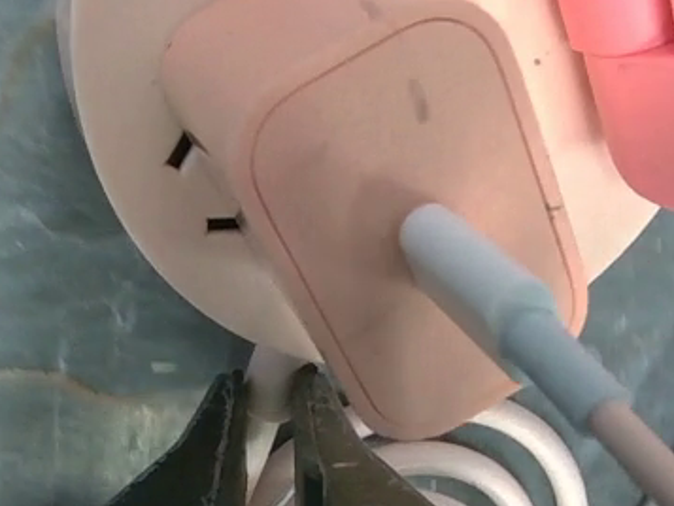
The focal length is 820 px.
the spot at (386, 489) camera distance (cm) = 9.2
the spot at (591, 2) camera distance (cm) = 12.6
the spot at (40, 486) camera distance (cm) = 14.9
the spot at (601, 455) camera distance (cm) = 19.7
the spot at (440, 331) camera distance (cm) = 10.3
the spot at (119, 210) camera distance (cm) = 12.3
the spot at (267, 114) distance to camera (cm) = 8.9
distance between the spot at (601, 455) and the spot at (119, 210) (cm) = 13.3
